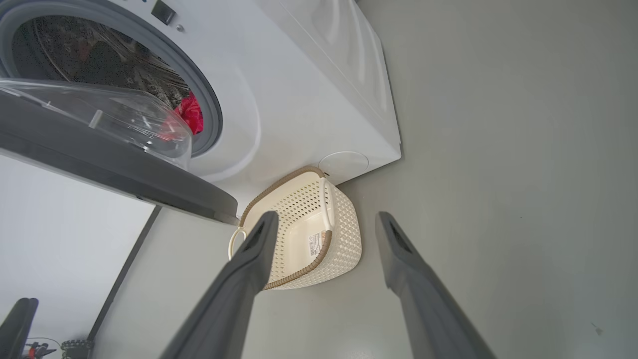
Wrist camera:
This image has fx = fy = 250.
Input: Give me the range from the camera to the clothes at (192,112). Answer in inches.
Output: 19.7 inches
Input: Depth to point (332,155), please. Answer in inches.
Output: 19.1 inches
Input: farther from camera: point (302,339) or point (144,284)?
Output: point (144,284)
Input: Assess if point (316,204) is at a larger distance from the camera than point (211,139).
Output: yes
Input: How far into the scene is point (436,125), counting from the camera? Answer in inches.
Output: 19.7 inches
